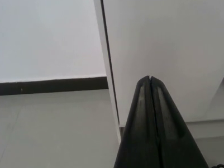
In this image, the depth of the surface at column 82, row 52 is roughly 59.7 cm.
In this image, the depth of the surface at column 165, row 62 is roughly 30.8 cm.
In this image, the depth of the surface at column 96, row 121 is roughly 63.5 cm.
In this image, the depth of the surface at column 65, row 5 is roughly 49.4 cm.
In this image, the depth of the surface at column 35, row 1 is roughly 49.0 cm.
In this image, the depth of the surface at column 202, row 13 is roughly 24.3 cm.
